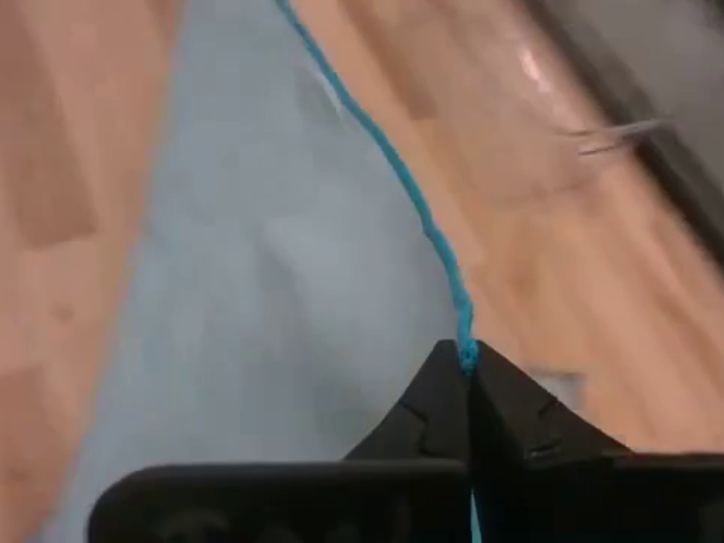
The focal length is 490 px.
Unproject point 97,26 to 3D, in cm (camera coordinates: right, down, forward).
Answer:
(-21.8, -20.3, 42.8)

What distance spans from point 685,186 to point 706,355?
17.3cm

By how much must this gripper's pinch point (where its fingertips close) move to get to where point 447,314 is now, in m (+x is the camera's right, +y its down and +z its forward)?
(0.044, 0.014, 0.264)

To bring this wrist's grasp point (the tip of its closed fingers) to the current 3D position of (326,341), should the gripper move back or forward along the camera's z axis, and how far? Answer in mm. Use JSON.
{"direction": "forward", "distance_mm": 238}

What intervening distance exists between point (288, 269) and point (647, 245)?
1.093ft

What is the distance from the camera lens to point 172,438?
0.300m

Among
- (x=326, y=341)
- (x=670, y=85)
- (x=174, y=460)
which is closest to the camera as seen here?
(x=174, y=460)

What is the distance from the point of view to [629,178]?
1.554 feet

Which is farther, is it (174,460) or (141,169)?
(141,169)

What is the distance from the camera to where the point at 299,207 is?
0.389 metres

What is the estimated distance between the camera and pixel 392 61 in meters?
0.479

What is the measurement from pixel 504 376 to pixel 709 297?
0.457 m

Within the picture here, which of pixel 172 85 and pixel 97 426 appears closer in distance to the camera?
pixel 97 426

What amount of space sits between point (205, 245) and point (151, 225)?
0.039 meters

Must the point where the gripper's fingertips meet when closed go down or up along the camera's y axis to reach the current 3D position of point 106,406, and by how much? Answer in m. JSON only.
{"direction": "down", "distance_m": 0.061}

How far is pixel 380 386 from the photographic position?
33.7 centimetres

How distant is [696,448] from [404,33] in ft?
1.521

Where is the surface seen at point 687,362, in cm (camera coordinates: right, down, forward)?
(27.8, 7.8, 39.1)

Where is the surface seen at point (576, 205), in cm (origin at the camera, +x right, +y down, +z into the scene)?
(20.3, -6.2, 44.4)

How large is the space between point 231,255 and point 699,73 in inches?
99.75

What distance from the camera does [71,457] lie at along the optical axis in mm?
291

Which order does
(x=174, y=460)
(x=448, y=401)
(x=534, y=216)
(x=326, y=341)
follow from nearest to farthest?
(x=448, y=401) < (x=174, y=460) < (x=326, y=341) < (x=534, y=216)

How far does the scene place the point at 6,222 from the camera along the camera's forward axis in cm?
34.4

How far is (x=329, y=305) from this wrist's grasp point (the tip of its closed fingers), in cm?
25.4

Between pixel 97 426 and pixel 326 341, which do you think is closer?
pixel 97 426

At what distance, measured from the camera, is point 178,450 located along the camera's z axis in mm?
298

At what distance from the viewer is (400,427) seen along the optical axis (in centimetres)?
6.7
